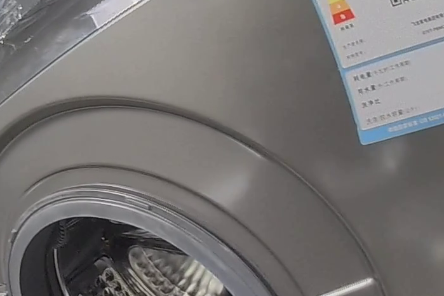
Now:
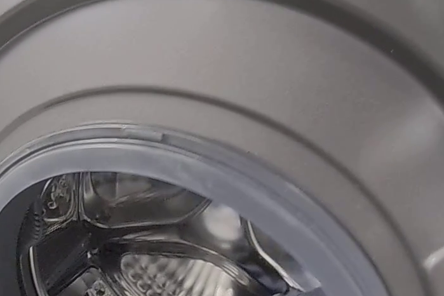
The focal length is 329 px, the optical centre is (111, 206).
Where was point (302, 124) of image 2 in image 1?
[234, 211]
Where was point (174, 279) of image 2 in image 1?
[175, 268]
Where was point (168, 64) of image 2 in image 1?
[154, 161]
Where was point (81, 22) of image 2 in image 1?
[99, 122]
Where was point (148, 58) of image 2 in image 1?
[142, 154]
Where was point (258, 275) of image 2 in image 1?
hidden
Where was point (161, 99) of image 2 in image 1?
[149, 181]
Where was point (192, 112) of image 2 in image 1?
[168, 192]
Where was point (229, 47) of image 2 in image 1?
[192, 159]
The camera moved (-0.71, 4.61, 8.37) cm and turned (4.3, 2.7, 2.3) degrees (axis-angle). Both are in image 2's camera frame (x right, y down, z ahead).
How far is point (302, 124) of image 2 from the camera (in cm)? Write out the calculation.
In image 1: (234, 211)
Lens distortion: too large to triangulate
Depth ≈ 11.4 cm
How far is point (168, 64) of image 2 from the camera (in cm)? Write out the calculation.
In image 1: (154, 161)
Lens distortion: too large to triangulate
Depth ≈ 13.3 cm
